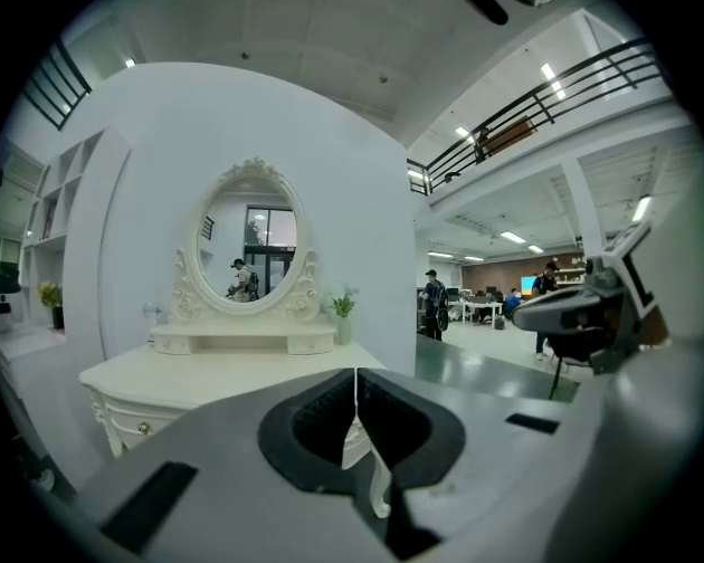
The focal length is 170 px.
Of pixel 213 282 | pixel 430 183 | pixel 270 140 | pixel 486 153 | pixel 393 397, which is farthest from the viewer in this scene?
pixel 430 183

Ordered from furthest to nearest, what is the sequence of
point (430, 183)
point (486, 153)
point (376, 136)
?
point (430, 183) > point (486, 153) > point (376, 136)

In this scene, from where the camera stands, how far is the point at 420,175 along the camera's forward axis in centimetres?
320.2

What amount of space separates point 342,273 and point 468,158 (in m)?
3.757

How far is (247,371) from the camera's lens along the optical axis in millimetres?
422

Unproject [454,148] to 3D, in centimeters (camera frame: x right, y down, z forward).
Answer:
(200.7, -264.6, 248.4)

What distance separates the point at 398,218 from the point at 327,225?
43.6 cm

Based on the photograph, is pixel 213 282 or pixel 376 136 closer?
pixel 213 282

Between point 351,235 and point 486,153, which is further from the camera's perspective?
point 486,153

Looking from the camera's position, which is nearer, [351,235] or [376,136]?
[351,235]

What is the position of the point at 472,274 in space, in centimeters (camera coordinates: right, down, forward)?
(426.5, -26.8, 521.3)

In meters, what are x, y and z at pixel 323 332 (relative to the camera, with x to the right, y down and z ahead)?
(-0.107, 0.190, 0.606)

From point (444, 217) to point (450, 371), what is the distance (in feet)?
9.184

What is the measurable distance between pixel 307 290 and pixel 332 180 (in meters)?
0.597

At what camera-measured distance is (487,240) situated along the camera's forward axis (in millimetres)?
4009

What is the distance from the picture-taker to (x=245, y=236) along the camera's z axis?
0.681 m

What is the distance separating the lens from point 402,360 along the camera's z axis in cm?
90.4

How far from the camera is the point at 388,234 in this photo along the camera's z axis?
3.006 ft

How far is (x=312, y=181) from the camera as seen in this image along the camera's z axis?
77.6 cm

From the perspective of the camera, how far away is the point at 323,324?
697mm

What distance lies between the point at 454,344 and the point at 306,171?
11.360 feet

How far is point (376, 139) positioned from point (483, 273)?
19.326 ft

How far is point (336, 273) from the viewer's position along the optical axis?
79.9 cm
